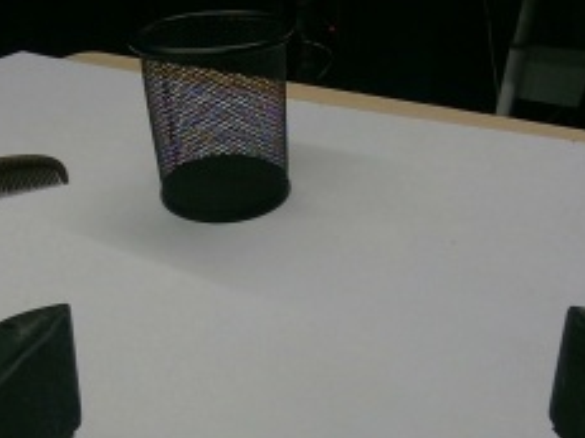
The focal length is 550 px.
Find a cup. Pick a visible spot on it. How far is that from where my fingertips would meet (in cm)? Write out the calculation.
Where the fingertips would meet: at (308, 327), depth ≈ 11.2 cm
Cup: at (211, 54), depth ≈ 26.4 cm
Ahead = object depth − fingertip depth = 26.4 − 11.2 = 15.2 cm
Right of the fingertips ≈ -3.4 cm
Down from the fingertips ≈ -12.2 cm
Distance = √(ahead² + right² + down²) = √(15.2² + (-3.4)² + (-12.2)²) = 19.8 cm
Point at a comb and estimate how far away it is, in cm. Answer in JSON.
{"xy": [11, 175], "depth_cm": 37.2}
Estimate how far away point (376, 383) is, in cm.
22.4
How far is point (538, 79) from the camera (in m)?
1.537
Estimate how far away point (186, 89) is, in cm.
28.0
